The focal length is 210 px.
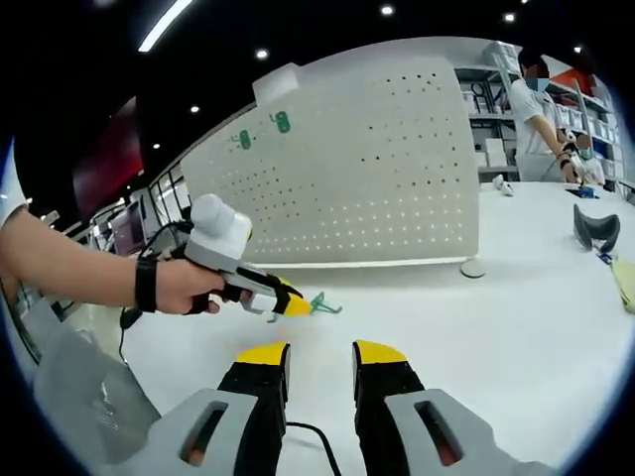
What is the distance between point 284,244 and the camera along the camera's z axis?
0.475 meters

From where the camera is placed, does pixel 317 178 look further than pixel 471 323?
Yes

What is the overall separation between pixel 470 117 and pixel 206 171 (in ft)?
7.292

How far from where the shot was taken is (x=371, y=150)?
0.314 metres

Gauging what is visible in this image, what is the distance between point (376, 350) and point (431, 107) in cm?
33.9

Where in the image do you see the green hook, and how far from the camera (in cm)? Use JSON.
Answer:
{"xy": [323, 302], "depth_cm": 34.1}

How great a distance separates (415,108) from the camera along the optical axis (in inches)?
9.97

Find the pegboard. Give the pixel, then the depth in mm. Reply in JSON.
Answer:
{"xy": [377, 169], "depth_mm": 324}

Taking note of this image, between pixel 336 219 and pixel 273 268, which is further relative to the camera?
pixel 273 268

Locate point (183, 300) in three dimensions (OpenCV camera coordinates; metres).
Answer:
(-0.153, 0.062, 0.191)

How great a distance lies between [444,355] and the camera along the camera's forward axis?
0.597 ft

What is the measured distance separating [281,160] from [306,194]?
0.086 meters

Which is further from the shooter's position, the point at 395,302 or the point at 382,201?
the point at 382,201

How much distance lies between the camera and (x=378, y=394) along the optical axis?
2.37 inches

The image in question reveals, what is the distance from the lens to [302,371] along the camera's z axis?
0.221 metres

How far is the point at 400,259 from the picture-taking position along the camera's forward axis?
14.97 inches

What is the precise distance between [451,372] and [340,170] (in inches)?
13.51

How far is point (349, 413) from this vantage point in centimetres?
15.6

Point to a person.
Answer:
(541,109)

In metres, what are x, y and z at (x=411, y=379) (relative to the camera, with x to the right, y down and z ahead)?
(0.036, 0.054, 0.066)
